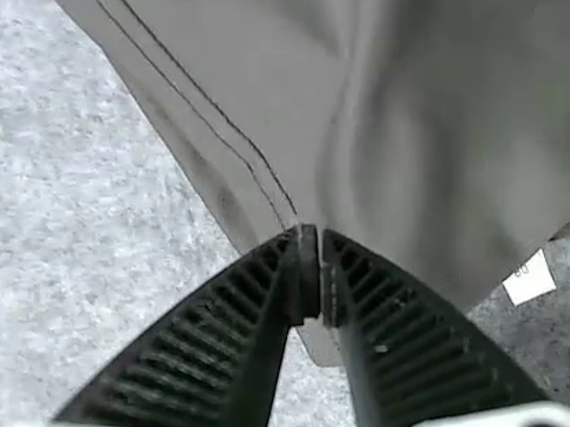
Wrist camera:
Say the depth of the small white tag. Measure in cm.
21.7 centimeters
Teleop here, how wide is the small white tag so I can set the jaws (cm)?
1.6 centimeters
